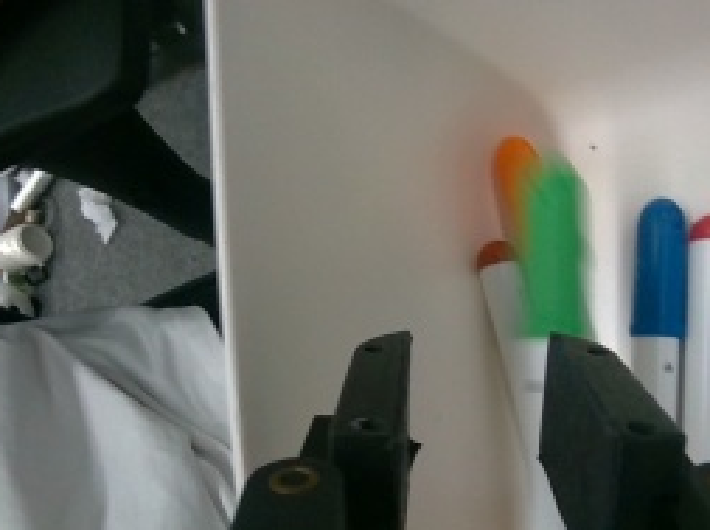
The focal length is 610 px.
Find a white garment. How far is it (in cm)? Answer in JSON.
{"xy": [26, 441], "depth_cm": 34.4}
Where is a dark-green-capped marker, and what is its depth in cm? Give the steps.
Pixel: (551, 256)
Edges: (522, 249), (581, 247)
Span in the image = √((581 − 522)² + (249 − 247)²) = 59 px
Real span ≈ 2.0 cm
Depth = focal length × real span / span in the image = 610 × 2.0 / 59 = 20.7 cm
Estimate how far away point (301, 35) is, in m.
0.133
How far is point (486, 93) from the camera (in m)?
0.201
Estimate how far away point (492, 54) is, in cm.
19.4
